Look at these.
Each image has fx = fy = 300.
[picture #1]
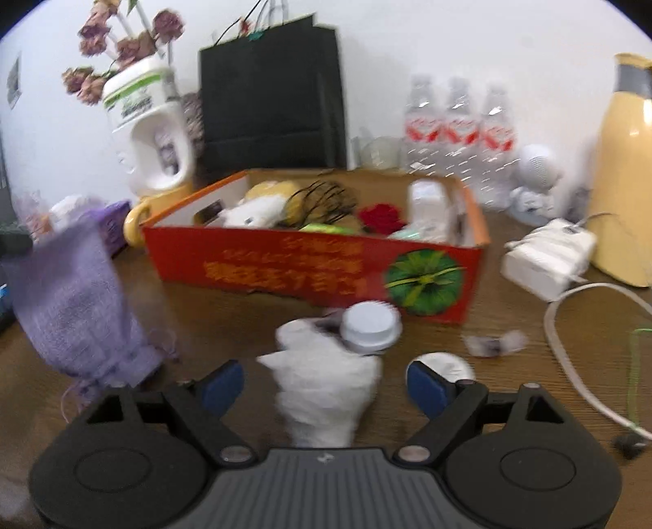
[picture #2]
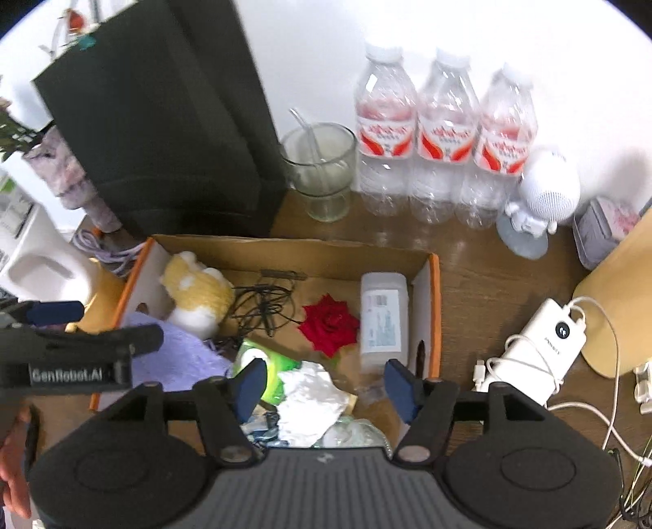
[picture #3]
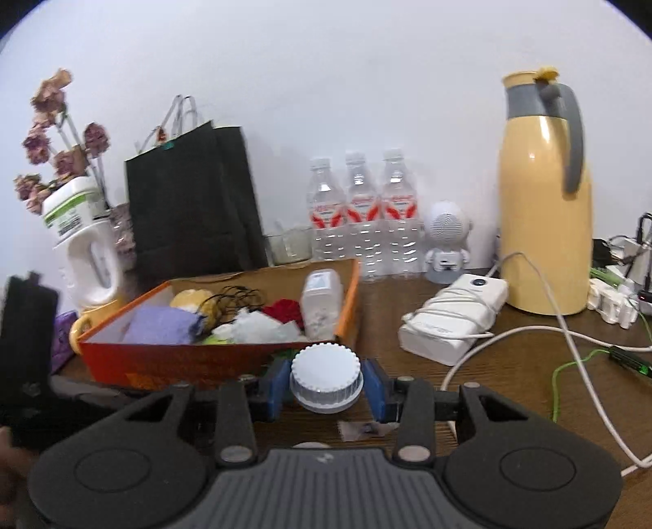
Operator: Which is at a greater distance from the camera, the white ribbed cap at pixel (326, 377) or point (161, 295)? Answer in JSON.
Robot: {"estimate": "point (161, 295)"}
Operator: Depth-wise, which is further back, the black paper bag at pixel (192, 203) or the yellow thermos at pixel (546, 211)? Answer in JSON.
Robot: {"estimate": "black paper bag"}
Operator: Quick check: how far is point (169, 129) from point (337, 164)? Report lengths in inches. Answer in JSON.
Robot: {"estimate_in": 14.9}
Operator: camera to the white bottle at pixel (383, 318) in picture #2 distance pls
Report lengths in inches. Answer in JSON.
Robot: {"estimate_in": 9.9}
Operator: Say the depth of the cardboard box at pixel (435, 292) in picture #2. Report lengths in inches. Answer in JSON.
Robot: {"estimate_in": 9.8}
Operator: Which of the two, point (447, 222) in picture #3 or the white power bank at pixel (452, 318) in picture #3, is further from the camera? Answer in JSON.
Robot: {"estimate": "point (447, 222) in picture #3"}
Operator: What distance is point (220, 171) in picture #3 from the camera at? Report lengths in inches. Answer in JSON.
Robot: {"estimate_in": 17.3}
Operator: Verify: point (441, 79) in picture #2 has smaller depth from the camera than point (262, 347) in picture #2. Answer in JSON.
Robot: {"estimate": true}
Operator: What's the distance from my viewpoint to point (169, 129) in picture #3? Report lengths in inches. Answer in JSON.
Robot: {"estimate_in": 20.5}
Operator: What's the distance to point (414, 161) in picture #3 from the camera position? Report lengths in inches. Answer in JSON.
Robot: {"estimate_in": 18.9}
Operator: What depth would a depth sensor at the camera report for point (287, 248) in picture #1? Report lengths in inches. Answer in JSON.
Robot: {"estimate_in": 9.1}
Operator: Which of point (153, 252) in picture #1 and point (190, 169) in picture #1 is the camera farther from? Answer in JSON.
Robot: {"estimate": "point (190, 169) in picture #1"}
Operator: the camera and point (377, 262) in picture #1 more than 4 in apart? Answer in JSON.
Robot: {"estimate": true}
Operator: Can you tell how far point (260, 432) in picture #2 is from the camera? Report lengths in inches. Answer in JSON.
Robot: {"estimate_in": 9.9}
